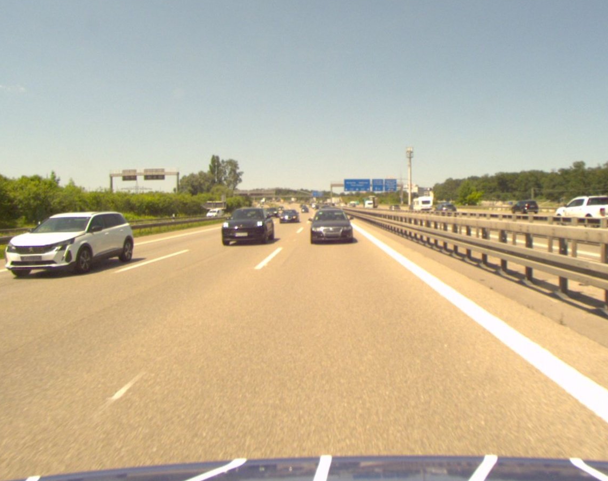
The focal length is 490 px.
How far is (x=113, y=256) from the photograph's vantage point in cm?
1458

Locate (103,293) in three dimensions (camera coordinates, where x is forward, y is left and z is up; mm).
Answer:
(10616, 4202, -1089)

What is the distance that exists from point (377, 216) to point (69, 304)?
2529 centimetres

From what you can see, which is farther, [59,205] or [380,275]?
[59,205]

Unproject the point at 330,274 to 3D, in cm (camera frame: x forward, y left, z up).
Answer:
(1197, -69, -81)

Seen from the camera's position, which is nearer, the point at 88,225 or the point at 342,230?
the point at 88,225

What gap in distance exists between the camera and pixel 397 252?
16248 millimetres

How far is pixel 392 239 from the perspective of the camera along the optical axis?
21567 mm

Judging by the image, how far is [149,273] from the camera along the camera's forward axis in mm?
13673

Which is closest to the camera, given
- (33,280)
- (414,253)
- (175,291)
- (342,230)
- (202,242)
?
(175,291)

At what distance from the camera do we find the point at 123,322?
25.2ft

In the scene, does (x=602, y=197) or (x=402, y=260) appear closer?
(x=402, y=260)

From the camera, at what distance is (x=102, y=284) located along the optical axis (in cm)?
1190

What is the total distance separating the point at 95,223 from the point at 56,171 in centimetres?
5954

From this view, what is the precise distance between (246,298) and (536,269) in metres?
5.07

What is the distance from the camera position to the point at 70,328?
7.46 meters

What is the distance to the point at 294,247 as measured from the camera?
2020cm

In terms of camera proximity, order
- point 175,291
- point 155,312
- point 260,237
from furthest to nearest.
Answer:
point 260,237
point 175,291
point 155,312

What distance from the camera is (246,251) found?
62.1 ft

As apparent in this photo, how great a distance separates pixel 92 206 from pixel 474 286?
64.1 metres

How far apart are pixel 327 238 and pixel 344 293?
417 inches

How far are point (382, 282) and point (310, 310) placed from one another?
9.38 ft

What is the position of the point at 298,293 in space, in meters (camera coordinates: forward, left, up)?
(9.62, 0.06, -1.01)
